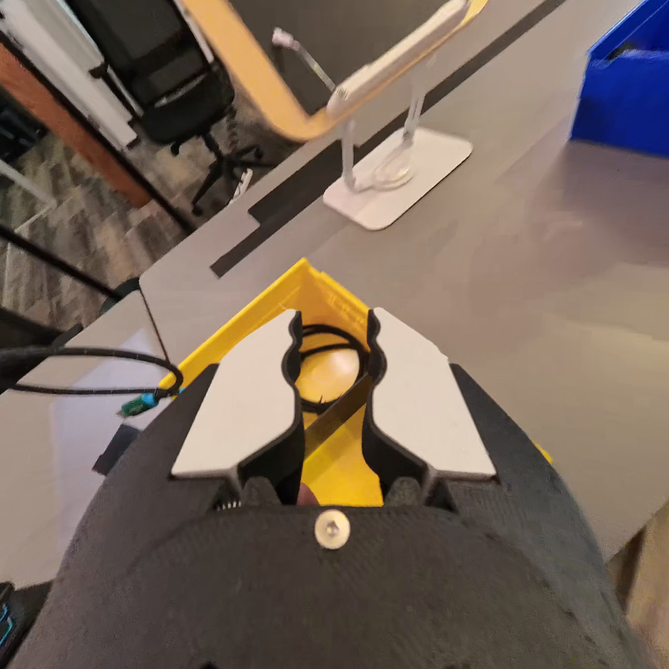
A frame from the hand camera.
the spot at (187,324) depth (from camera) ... 486 mm.
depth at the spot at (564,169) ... 387 mm.
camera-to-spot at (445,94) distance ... 553 mm.
